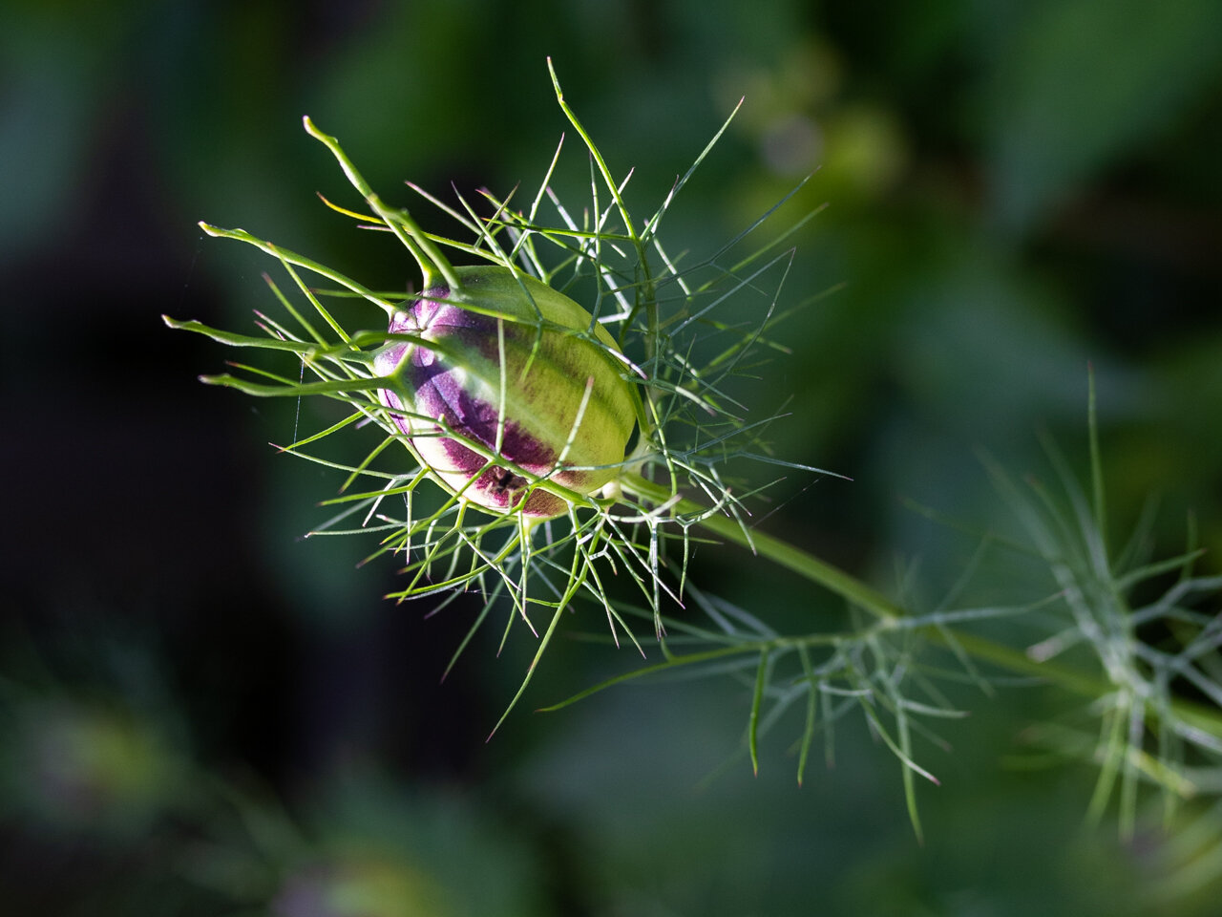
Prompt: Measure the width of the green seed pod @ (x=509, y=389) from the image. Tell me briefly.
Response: To grasp the green seed pod @ (x=509, y=389), the gripper must open about 2.0 centimetres.

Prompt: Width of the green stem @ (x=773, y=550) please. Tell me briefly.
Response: The green stem @ (x=773, y=550) is roughly 0.2 centimetres across.

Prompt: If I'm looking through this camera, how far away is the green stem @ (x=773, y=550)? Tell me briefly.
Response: In this image, the depth of the green stem @ (x=773, y=550) is roughly 13.2 centimetres.

